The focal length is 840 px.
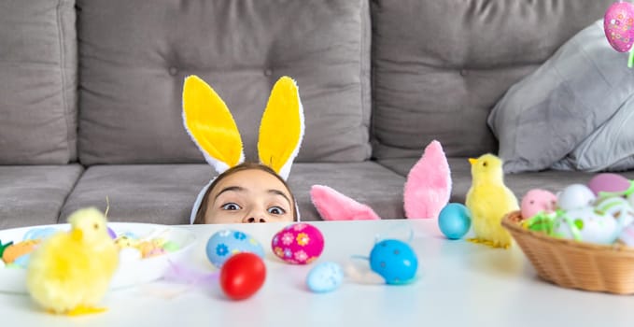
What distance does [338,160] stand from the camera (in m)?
2.34

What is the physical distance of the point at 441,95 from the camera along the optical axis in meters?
2.39

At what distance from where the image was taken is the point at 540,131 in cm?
212

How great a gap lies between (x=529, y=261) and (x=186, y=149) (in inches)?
59.1

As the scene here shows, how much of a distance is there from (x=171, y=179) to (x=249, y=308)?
1.27 meters

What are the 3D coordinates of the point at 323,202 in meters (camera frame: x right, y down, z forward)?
(0.01, 0.08, 1.71)

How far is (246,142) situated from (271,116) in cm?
47

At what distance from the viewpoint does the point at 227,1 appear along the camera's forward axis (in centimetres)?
233

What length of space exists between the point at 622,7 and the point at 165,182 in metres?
1.18

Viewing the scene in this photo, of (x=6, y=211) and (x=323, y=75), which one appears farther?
(x=323, y=75)

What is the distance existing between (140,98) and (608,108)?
121 cm

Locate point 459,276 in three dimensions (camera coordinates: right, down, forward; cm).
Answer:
(15, 12, 89)

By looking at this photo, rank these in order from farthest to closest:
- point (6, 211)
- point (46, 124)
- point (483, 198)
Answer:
point (46, 124)
point (6, 211)
point (483, 198)

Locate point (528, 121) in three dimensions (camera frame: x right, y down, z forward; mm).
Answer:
(538, -106, 2145)

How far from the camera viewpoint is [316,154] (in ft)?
7.60

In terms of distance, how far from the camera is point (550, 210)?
88 centimetres

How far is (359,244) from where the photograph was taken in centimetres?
104

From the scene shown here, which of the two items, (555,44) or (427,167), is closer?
(427,167)

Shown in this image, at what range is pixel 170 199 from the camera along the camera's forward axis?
176 cm

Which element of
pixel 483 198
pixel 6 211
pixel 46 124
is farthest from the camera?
pixel 46 124

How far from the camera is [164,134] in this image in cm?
225

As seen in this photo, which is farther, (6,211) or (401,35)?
(401,35)

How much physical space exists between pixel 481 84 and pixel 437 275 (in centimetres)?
157
